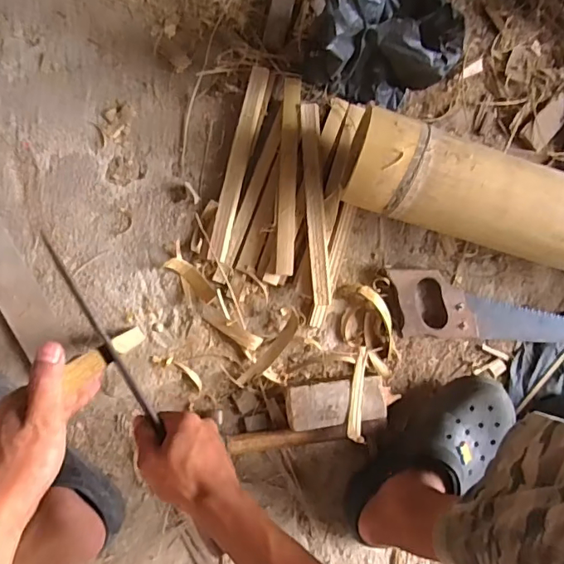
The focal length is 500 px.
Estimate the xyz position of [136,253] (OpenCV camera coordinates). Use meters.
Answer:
(-0.194, -0.038, 0.668)

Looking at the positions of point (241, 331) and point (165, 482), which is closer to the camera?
point (165, 482)

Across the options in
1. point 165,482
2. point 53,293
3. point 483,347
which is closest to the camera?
point 165,482

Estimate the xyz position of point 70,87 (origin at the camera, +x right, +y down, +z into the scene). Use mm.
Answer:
(-289, -265, 685)

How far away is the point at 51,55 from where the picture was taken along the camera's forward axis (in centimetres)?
69.0

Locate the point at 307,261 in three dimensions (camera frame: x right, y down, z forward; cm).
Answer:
(3.4, -2.7, 66.8)

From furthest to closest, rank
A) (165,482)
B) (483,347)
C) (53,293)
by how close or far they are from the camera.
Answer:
(483,347)
(53,293)
(165,482)

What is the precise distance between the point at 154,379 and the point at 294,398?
0.19 m

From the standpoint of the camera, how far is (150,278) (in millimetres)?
668

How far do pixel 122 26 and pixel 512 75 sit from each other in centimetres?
56.8

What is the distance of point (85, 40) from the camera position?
0.70 metres

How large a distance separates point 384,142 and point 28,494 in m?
0.48

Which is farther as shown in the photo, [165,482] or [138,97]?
[138,97]

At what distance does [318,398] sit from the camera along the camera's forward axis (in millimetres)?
665

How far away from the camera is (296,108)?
684 mm

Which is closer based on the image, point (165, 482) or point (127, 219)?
point (165, 482)

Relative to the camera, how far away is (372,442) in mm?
708

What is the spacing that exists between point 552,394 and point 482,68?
1.593 ft

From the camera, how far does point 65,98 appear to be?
0.68 m

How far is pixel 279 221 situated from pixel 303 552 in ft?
1.30

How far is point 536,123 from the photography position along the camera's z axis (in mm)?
730

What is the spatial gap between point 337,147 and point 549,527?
0.50m

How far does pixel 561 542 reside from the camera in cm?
38.8
